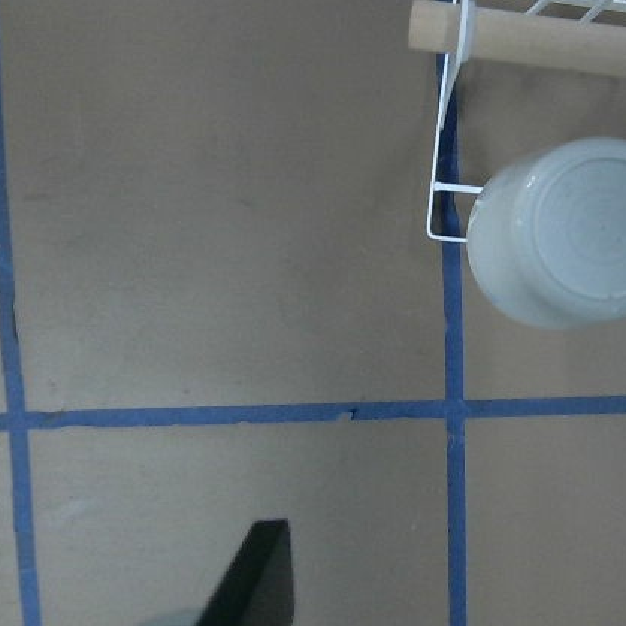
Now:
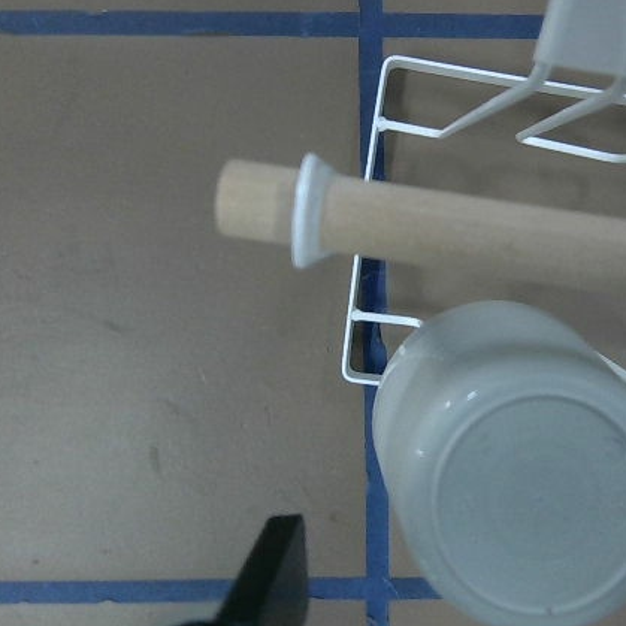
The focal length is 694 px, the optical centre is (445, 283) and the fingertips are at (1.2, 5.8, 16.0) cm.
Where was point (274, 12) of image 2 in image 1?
out of view
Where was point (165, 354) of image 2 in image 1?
[285, 224]
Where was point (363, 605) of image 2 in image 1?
[444, 422]
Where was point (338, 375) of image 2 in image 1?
[422, 236]
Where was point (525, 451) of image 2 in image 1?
[593, 195]
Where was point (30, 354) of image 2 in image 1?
[180, 225]
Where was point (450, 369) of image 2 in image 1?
[539, 157]
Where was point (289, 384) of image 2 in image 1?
[383, 246]
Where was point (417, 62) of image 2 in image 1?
out of view
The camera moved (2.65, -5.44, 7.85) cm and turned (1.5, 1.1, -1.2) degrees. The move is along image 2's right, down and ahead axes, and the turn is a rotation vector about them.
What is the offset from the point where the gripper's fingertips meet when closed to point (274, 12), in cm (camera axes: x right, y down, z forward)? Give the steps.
In image 1: out of view, so can't triangulate
Depth ≈ 28.2 cm
Right of the camera = (x - centre x) * depth / focal length = (274 - 445) * 28.2 / 694 = -6.9 cm
Down from the camera = (y - centre y) * depth / focal length = (12 - 283) * 28.2 / 694 = -11.0 cm
From the fingertips = (right, down, depth) - fingertips = (-6.9, -11.0, 28.2) - (1.2, 5.8, 16.0) = (-8.1, -16.8, 12.2) cm
Between the fingers? no
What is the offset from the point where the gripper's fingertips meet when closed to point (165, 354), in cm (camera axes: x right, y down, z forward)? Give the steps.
In image 1: (285, 224)
Lens distortion: small
Corrected for the turn = (285, 224) rotated by (-1.5, -1.1, 1.2) degrees = (272, 239)
Parallax in y = 239 - 354 = -115 px
Pixels from centre = 239 - 283 = -44 px
Depth = (focal length * move down - pixels from centre * move ahead) / parallax = (694 * (-5.44) - (-44) * 7.85) / (-115) = (-3775.36 - (-345.4)) / (-115) = -3429.96 / (-115) = 29.8 cm
Right of the camera = (x - centre x) * depth / focal length = (165 - 445) * 29.8 / 694 = -12.0 cm
Down from the camera = (y - centre y) * depth / focal length = (354 - 283) * 29.8 / 694 = 3.0 cm
From the fingertips = (right, down, depth) - fingertips = (-12.0, 3.0, 29.8) - (1.2, 5.8, 16.0) = (-13.2, -2.8, 13.8) cm
Between the fingers? no
